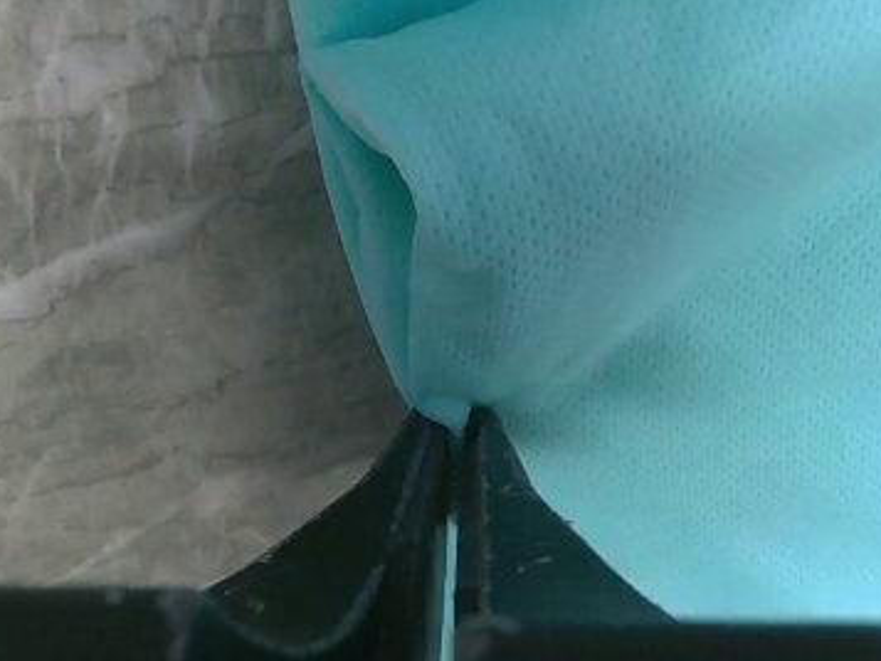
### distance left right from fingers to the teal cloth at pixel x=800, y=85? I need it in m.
right by 0.040

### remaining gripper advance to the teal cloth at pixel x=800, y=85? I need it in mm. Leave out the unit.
7

